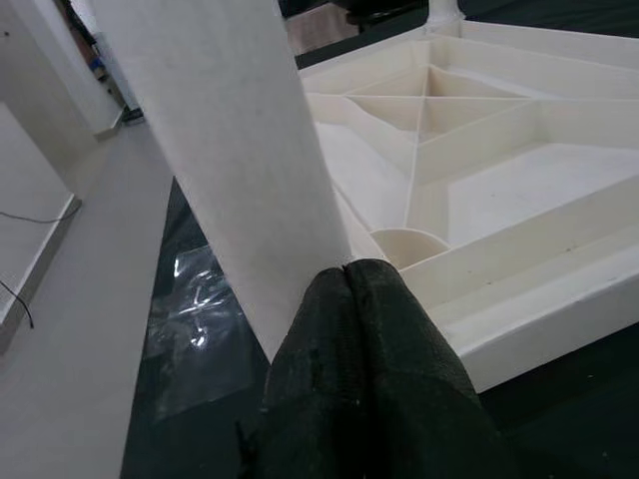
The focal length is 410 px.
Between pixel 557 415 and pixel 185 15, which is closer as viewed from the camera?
pixel 185 15

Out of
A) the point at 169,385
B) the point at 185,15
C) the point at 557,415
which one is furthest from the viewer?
the point at 169,385

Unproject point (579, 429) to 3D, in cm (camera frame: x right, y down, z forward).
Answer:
(9.8, 7.2, 15.3)

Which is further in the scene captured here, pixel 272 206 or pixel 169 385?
pixel 169 385

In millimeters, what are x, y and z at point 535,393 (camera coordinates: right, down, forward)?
(86, 62, 162)

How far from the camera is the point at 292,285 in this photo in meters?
0.10

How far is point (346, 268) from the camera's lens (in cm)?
9.2

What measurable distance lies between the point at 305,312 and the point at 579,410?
14.2 cm

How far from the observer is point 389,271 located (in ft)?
0.28

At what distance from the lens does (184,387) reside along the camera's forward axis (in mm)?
227

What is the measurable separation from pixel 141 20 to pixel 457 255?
4.93 inches

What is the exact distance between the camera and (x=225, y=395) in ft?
0.71

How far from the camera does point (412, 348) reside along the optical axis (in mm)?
64

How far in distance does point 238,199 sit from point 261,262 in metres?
0.02

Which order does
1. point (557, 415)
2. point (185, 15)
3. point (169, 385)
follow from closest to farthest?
point (185, 15) → point (557, 415) → point (169, 385)

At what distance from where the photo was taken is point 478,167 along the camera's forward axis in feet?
0.81

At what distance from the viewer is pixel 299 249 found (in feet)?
0.31

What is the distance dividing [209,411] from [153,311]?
0.10 metres

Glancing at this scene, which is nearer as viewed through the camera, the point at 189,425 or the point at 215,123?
the point at 215,123

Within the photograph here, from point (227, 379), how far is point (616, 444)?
7.01 inches

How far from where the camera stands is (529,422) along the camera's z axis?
6.15 inches

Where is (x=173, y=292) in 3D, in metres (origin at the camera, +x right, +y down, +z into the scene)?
(-0.108, 0.039, 0.293)
